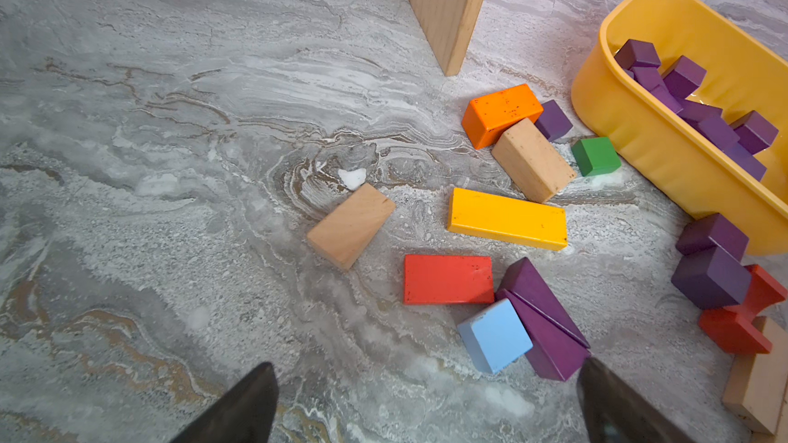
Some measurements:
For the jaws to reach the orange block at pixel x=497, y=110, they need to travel 0.056 m to the right, 0.036 m up and 0.191 m forward.
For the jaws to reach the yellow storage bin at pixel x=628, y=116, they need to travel 0.165 m to the right, 0.031 m up and 0.193 m forward.
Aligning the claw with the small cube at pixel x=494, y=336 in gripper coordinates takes 0.039 m to the right and 0.061 m down.
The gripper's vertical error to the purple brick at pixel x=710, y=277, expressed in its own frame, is 0.061 m down.
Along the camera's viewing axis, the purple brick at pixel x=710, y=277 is 0.224 m out.
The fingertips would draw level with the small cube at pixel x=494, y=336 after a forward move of 0.065 m.
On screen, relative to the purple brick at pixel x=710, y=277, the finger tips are lower.
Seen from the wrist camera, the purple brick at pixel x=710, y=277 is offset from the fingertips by 0.206 m to the right.
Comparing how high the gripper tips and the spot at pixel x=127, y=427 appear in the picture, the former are higher.
